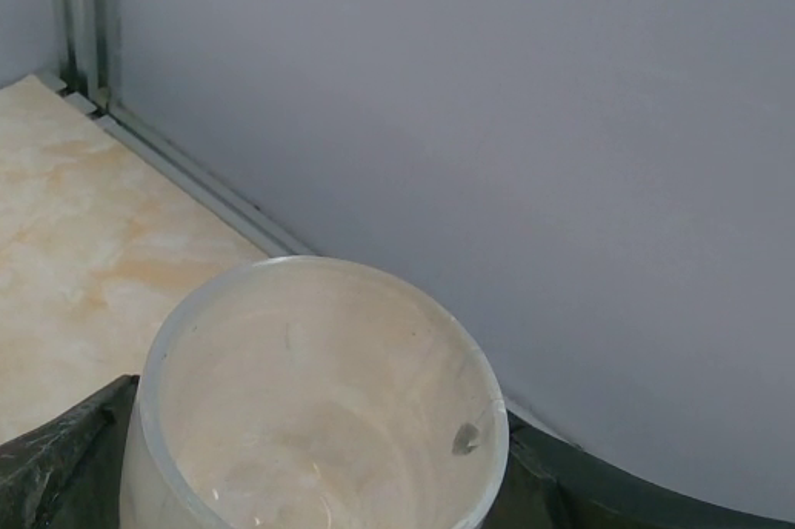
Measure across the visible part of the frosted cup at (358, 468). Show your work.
Actual span ≈ 6.8 cm
Edge pixels: (123, 468), (503, 468)
Span in pixels = 503 - 123 = 380 px
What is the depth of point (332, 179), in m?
0.37
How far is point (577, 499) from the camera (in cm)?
8.0
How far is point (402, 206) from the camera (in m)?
0.35
